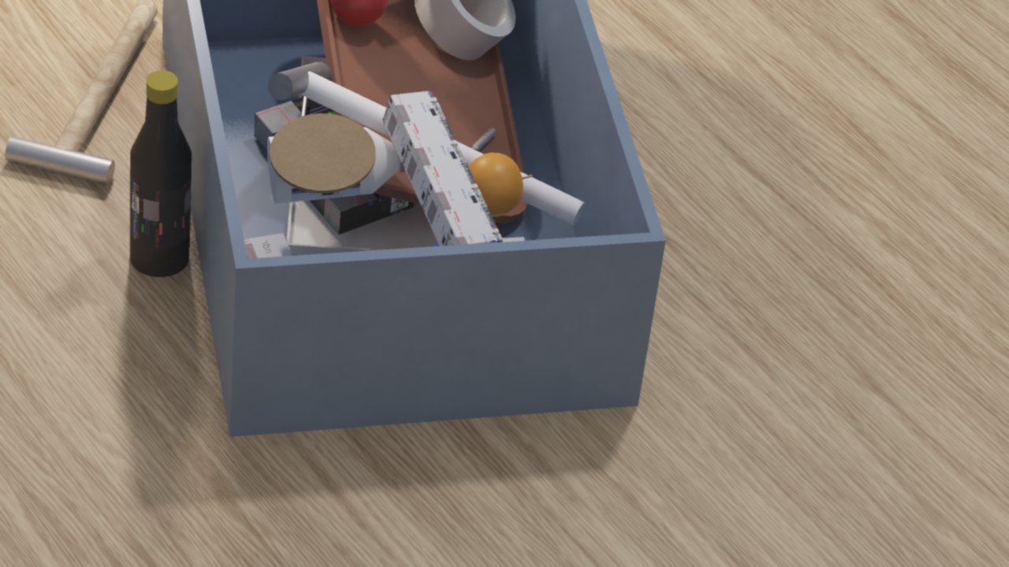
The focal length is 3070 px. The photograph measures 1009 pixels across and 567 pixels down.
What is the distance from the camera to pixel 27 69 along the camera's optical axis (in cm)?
328.5

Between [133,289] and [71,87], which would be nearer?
[133,289]

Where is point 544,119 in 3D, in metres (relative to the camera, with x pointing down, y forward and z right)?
(-0.175, 3.279, 0.042)

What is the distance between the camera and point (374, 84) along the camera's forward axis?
3.17 m

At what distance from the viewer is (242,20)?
3.33 meters

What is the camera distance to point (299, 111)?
3.21 metres

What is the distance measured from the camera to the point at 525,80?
334.0 centimetres

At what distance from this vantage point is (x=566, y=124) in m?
3.17

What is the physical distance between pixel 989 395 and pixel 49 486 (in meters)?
0.93

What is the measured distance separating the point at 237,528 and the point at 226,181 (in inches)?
12.65

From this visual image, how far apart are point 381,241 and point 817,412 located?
18.80 inches

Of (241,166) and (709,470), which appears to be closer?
(709,470)

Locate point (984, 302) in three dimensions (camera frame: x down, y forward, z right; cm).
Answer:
(1.9, 315.0, 49.2)

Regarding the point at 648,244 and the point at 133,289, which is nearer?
the point at 648,244

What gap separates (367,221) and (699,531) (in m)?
0.51

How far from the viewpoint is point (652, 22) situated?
11.280ft

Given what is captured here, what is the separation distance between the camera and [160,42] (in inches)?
131.42
